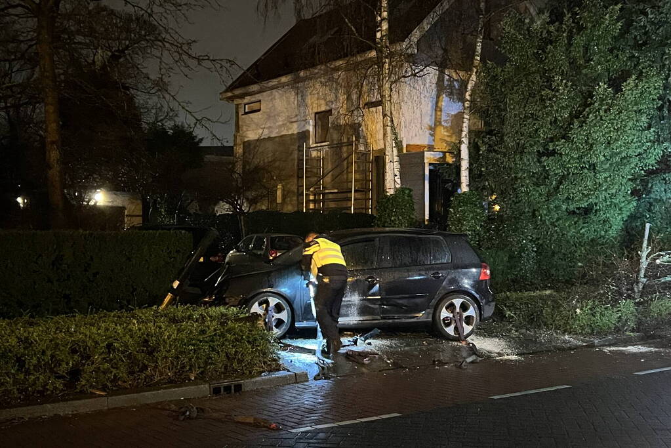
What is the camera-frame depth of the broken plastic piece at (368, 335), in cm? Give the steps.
Opposite edges: (360, 340), (379, 329)
True size parallel to the image plane ~ 32.3 cm
Apparent size = sqrt((379 - 360)**2 + (340 - 329)**2) = 22 px
Focal length ~ 730 px
Distance from the camera = focal length * true size / apparent size = 730 * 32.3 / 22 = 1071.8 cm
